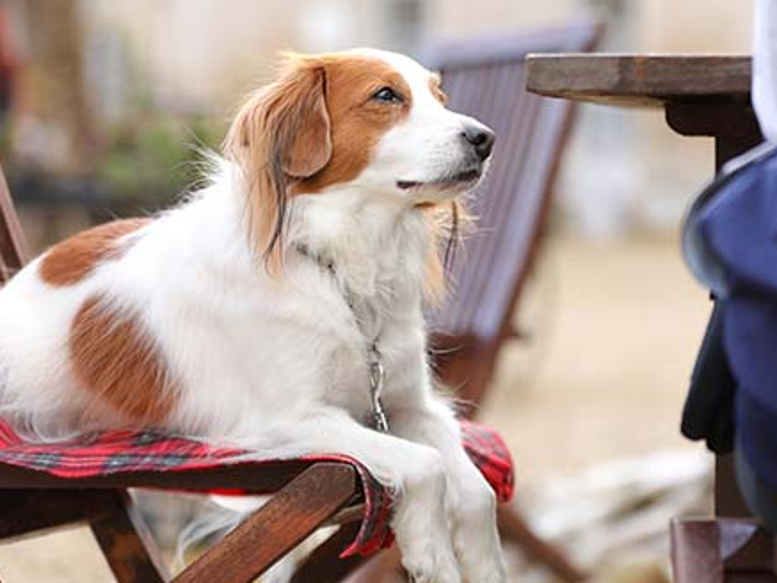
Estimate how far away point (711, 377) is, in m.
3.573
